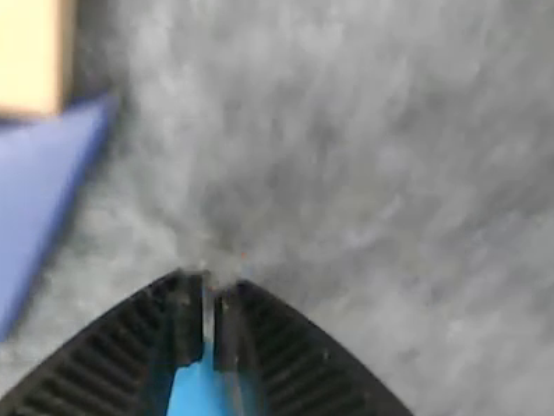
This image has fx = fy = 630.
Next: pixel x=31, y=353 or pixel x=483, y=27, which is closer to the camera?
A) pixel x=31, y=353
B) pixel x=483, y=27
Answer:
B)
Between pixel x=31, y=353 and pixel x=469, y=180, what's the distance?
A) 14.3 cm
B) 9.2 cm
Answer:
B)
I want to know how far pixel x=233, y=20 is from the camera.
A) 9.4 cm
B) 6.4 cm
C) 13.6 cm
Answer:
A)
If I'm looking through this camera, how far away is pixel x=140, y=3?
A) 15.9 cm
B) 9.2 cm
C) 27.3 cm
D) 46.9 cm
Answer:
B)
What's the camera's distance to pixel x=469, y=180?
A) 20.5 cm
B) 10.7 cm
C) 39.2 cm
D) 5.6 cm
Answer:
B)
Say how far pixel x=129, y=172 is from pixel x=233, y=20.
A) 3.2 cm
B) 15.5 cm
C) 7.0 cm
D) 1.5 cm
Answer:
A)
